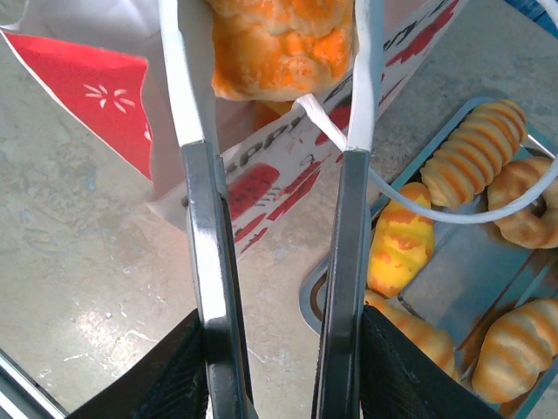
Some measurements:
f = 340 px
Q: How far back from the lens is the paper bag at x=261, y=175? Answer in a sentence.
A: Looking through the camera, the paper bag at x=261, y=175 is about 0.187 metres away.
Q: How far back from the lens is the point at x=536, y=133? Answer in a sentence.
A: Looking through the camera, the point at x=536, y=133 is about 0.411 metres away.
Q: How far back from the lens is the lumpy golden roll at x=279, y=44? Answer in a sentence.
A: Looking through the camera, the lumpy golden roll at x=279, y=44 is about 0.108 metres away.
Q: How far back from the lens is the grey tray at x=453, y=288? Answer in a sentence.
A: Looking through the camera, the grey tray at x=453, y=288 is about 0.376 metres away.
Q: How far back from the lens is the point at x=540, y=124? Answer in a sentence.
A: Looking through the camera, the point at x=540, y=124 is about 0.419 metres away.
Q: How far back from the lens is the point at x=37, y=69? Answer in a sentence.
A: Looking through the camera, the point at x=37, y=69 is about 0.134 metres away.
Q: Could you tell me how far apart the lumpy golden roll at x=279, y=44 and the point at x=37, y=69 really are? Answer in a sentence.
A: The distance of the lumpy golden roll at x=279, y=44 from the point at x=37, y=69 is about 0.100 metres.
